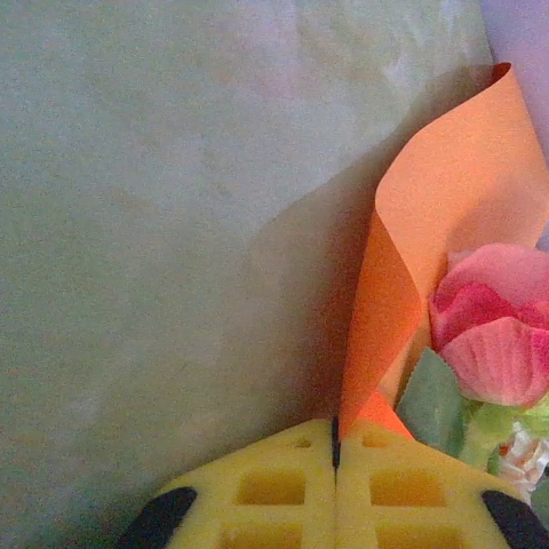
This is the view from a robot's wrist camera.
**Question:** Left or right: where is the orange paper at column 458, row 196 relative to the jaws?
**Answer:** right

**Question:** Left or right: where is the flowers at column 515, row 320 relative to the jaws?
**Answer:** right

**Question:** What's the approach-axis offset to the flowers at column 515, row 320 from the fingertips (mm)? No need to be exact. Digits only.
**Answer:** 37

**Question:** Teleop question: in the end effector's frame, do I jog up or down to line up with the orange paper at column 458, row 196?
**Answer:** up

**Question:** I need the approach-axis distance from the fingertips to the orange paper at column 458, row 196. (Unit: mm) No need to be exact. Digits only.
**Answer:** 71

